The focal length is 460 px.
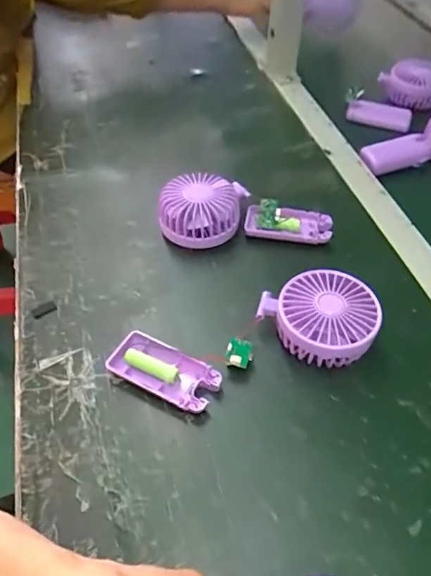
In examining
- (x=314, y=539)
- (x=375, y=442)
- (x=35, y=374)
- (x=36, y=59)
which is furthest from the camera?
(x=36, y=59)

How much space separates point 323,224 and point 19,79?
1.804 ft

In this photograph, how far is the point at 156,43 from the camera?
869 mm

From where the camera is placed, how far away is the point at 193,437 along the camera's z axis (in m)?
0.354

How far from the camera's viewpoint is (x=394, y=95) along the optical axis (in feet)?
2.403

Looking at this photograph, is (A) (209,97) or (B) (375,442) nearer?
(B) (375,442)

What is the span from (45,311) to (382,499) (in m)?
0.337

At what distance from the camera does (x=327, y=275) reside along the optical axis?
415 millimetres

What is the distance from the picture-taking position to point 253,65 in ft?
2.517

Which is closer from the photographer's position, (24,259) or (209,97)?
(24,259)

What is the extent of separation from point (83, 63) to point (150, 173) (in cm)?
41.2

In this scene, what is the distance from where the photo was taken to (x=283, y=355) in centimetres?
40.5

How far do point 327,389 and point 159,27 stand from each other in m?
0.722

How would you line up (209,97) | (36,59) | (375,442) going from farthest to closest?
(36,59), (209,97), (375,442)

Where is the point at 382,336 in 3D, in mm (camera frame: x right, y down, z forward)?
(157, 47, 423)

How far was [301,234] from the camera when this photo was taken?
1.644 ft

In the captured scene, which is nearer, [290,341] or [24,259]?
[290,341]

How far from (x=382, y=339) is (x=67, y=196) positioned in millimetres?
392

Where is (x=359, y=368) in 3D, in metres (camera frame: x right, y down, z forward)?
(0.128, 0.072, 0.400)

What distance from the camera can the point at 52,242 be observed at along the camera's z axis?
0.509 metres

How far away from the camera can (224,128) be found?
0.672 m

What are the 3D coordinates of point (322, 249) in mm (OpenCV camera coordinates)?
(119, -42, 506)

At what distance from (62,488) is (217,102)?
1.916ft
